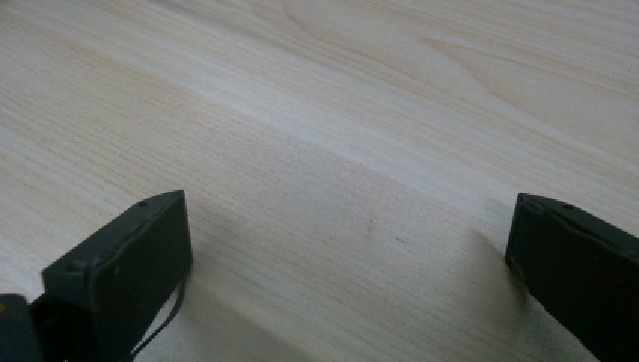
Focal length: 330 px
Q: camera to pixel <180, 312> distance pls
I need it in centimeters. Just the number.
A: 9.2
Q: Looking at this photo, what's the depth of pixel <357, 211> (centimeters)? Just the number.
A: 10.6
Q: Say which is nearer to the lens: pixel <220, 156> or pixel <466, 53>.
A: pixel <220, 156>
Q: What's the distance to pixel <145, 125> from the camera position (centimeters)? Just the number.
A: 12.1
